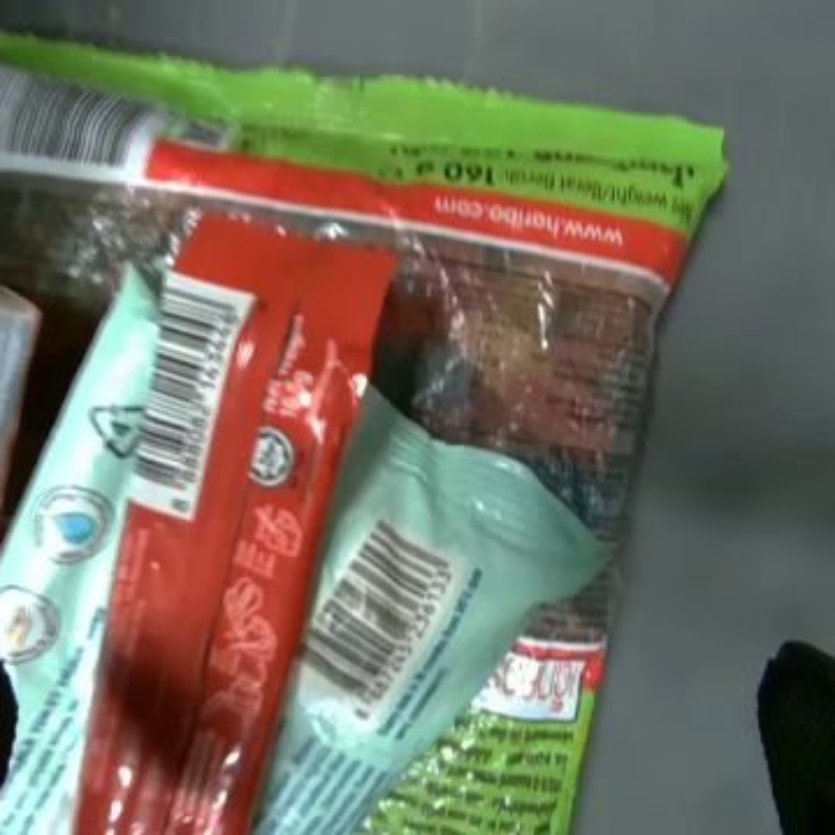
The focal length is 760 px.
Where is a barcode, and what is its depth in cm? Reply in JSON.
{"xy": [200, 311], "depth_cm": 10.6}
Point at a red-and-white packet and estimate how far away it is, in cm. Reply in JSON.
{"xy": [247, 270], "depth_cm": 10.7}
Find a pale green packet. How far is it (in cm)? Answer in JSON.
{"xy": [42, 625], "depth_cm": 11.7}
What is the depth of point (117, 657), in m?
0.108
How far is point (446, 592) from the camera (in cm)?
10.9
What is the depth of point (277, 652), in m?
0.103
